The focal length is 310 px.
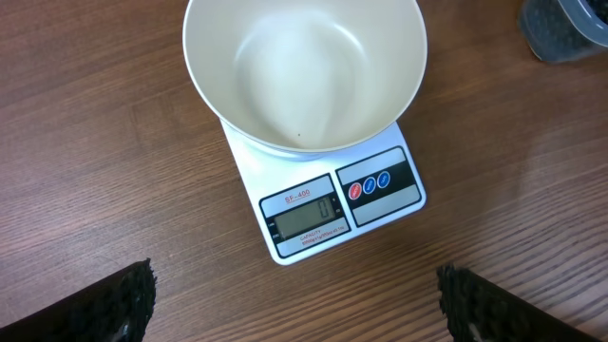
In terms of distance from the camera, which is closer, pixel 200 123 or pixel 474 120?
pixel 200 123

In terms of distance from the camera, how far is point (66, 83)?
29.7 cm

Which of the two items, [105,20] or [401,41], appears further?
[105,20]

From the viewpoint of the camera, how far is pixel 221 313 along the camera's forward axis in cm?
27.0

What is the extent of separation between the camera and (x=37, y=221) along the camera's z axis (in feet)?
0.893

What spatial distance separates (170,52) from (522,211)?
38.9 centimetres

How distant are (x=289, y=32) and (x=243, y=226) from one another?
0.591ft

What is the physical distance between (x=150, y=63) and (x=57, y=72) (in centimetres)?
8.9

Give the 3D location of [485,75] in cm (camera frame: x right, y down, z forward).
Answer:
(19.6, -10.4, 33.1)

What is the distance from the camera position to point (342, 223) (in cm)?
27.4

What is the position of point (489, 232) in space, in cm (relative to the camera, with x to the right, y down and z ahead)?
(18.1, 5.9, 30.0)

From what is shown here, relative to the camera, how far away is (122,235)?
0.275 meters

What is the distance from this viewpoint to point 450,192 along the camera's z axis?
11.99 inches

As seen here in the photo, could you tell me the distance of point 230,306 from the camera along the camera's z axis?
0.271 m

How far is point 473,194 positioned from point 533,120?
0.110m

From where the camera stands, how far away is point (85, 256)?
0.885 feet

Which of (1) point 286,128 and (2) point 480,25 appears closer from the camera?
(1) point 286,128

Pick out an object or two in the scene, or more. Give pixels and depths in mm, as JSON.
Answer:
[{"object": "white bowl", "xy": [304, 70], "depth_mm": 273}]
